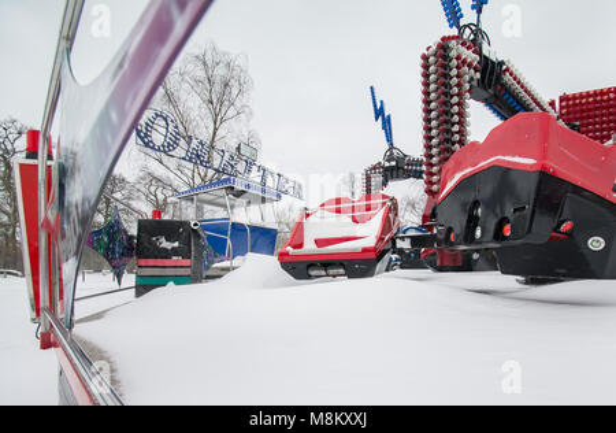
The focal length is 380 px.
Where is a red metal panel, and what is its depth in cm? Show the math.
Pixel: (32, 229)
Edge pixels: (26, 161), (37, 318)
Size in pixels = sqrt((37 - 26)**2 + (318 - 161)**2) = 157 px
Actual size ~ 111.1 cm
Depth = focal length * actual size / size in pixels = 380 * 111.1 / 157 = 268.9 cm
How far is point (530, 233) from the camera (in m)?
2.267
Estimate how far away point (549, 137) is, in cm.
222.8
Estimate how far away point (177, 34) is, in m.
1.262
